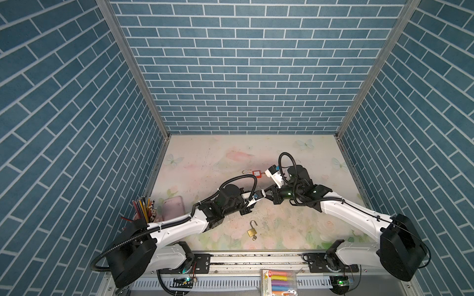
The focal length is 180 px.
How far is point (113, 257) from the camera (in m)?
0.43
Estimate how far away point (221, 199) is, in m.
0.62
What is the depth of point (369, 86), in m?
0.98
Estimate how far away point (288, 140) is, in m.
1.24
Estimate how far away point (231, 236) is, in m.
0.82
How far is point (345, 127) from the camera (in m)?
1.22
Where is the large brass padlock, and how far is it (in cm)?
(252, 232), 84.2 cm
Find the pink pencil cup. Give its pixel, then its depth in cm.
(144, 205), 76.5 cm
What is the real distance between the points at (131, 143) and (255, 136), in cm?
72.0
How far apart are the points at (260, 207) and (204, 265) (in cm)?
34.8
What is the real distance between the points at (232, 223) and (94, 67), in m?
0.84
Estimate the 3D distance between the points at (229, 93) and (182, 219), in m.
0.73
